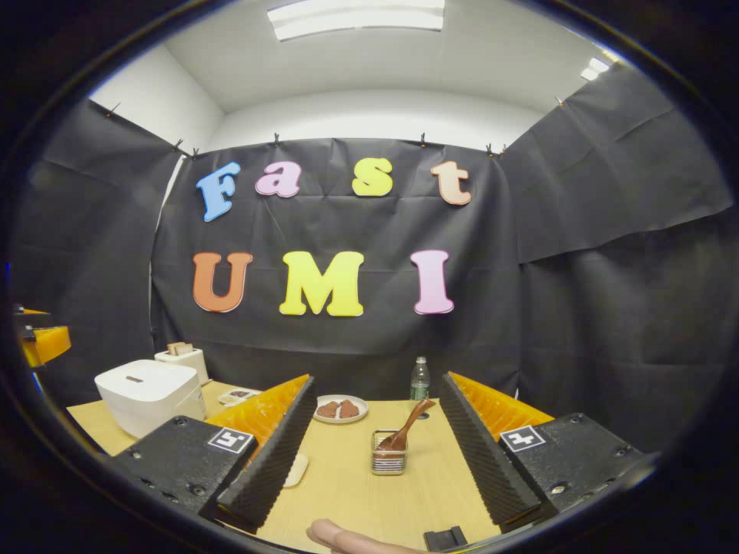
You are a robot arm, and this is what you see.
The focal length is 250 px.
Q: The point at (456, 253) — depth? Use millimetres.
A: Maybe 1023 mm.
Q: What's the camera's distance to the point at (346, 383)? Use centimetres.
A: About 94.0 cm from the camera.
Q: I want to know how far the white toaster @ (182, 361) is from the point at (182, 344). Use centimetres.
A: 13.1 cm
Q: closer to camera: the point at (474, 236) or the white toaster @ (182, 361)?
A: Pretty sure it's the white toaster @ (182, 361).
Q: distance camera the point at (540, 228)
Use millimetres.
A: I'd estimate 858 mm.
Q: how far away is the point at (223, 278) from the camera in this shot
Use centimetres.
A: About 97.5 cm.
